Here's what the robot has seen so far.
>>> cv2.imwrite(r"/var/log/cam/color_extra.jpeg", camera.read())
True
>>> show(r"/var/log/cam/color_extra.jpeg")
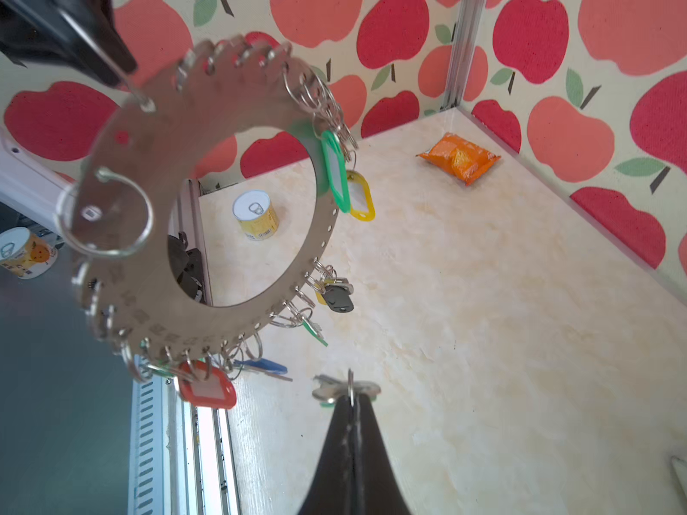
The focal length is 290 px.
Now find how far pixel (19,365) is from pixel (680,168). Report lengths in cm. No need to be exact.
109cm.
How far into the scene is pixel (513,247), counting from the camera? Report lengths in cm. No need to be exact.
52cm.
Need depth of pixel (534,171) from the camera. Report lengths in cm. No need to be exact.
66cm.
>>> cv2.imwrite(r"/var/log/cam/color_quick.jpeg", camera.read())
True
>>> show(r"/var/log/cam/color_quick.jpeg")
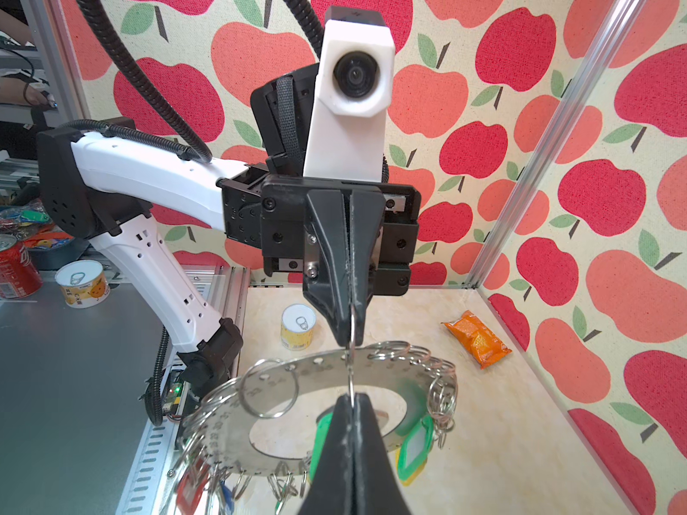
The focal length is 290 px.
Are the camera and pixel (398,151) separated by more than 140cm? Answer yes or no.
No.
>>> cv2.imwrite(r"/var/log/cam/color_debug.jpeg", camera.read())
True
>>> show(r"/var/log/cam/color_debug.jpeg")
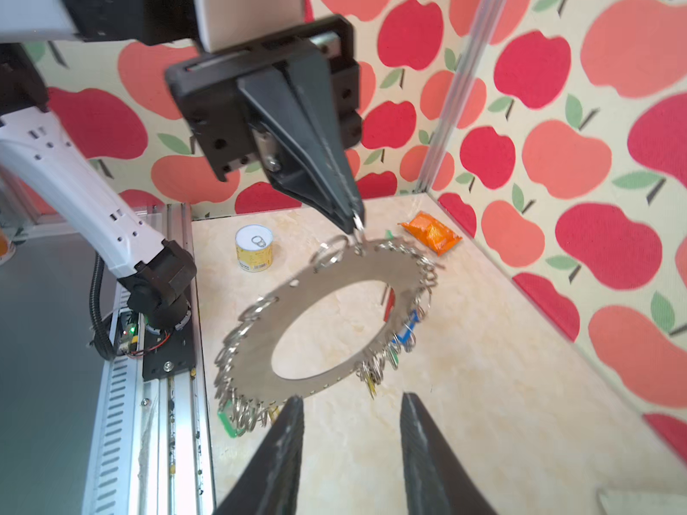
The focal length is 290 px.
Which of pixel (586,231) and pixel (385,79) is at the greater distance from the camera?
Pixel (385,79).
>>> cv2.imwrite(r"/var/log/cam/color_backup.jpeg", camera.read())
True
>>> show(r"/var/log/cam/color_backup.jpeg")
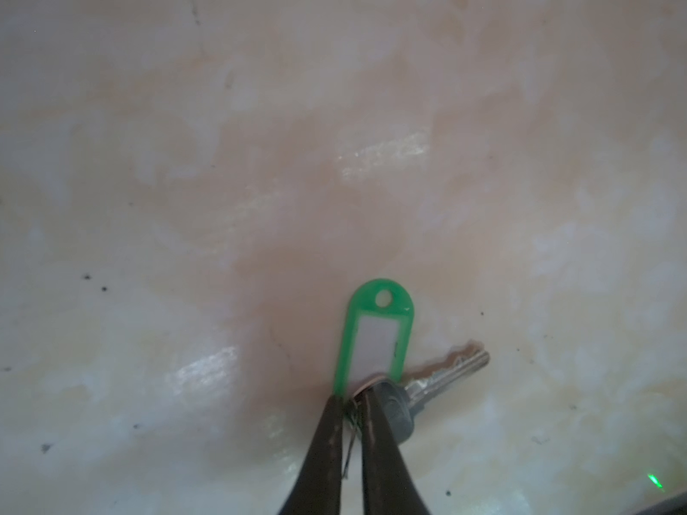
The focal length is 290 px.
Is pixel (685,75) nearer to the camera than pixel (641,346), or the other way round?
Pixel (685,75).
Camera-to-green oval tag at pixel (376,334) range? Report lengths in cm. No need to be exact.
10cm.
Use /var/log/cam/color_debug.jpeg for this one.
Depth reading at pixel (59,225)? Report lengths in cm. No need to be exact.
62cm.
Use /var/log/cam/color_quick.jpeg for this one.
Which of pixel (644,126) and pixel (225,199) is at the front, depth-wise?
Pixel (225,199).
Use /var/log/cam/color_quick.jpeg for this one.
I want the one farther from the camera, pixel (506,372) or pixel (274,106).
Pixel (506,372).
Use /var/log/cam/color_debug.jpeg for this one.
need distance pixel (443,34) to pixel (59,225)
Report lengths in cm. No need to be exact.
95cm.
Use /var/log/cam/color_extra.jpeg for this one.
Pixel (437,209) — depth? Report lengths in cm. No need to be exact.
59cm.
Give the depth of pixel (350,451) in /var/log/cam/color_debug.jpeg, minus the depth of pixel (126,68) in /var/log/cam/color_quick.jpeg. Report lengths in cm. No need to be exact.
26cm.
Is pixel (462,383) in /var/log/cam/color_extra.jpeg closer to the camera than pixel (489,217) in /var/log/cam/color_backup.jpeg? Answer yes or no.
No.
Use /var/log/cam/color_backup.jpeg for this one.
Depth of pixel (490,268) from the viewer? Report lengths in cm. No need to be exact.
10cm.
